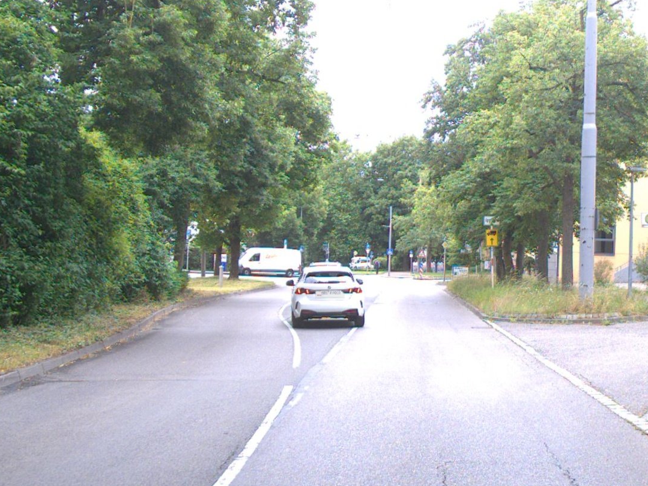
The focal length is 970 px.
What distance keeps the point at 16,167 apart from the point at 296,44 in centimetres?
983

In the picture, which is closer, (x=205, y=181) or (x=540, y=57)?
(x=540, y=57)

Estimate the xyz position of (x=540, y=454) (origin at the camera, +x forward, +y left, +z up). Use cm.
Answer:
(792, -180, -168)

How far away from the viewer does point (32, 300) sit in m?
18.2

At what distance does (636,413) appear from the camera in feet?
32.9

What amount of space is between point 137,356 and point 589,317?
42.5 feet

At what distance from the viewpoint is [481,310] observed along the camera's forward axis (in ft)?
96.7

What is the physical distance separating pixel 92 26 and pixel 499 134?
16251mm

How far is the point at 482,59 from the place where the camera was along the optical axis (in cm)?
4053

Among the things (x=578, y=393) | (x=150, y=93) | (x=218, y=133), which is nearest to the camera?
(x=578, y=393)

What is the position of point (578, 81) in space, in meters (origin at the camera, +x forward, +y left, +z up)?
(28.82, -7.67, 4.68)

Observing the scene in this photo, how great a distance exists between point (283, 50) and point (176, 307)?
11926mm

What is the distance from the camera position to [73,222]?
19.1 metres

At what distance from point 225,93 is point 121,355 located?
8086mm

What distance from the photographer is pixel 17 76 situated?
16.0 m

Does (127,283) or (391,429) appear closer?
(391,429)

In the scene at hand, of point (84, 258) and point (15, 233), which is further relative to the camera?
point (84, 258)

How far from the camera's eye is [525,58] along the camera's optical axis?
29.7 m

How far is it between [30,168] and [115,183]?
6079mm

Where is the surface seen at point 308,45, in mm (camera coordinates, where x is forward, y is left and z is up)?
(23931, 351, 4582)

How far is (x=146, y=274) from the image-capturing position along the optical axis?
101 feet

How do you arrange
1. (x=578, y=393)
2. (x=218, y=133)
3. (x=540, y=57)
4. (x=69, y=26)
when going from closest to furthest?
(x=578, y=393)
(x=69, y=26)
(x=218, y=133)
(x=540, y=57)

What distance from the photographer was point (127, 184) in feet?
90.3
